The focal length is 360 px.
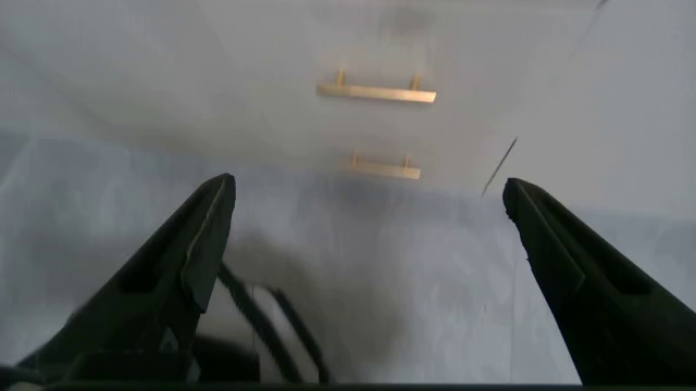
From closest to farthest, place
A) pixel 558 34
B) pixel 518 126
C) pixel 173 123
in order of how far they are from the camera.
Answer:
pixel 558 34 → pixel 518 126 → pixel 173 123

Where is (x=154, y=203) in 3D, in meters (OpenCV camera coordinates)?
(-0.488, 0.018, 0.900)

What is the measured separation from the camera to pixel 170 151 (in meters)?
0.749

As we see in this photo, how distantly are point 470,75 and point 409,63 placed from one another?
66 millimetres

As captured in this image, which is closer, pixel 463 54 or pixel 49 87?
pixel 463 54

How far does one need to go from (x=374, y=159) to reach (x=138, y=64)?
366 mm

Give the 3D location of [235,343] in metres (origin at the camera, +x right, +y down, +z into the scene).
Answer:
(-0.234, 0.311, 0.746)

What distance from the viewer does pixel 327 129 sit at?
527mm

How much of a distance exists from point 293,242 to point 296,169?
20.0cm

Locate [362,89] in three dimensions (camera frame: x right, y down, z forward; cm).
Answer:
(2.0, -13.0, 42.9)

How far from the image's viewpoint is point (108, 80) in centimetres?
53.9

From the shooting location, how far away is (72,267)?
0.861 metres

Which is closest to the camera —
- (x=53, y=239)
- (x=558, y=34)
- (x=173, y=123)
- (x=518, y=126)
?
(x=558, y=34)

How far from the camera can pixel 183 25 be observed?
0.397 meters

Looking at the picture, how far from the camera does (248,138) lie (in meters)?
0.614

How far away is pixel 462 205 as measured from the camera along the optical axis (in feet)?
2.573

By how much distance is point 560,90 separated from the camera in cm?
37.0

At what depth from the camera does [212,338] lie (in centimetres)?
75.4

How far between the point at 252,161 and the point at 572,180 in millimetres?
552

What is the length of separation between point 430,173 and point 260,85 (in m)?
0.301

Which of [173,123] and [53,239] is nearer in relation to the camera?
[173,123]

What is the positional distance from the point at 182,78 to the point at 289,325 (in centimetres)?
51.5
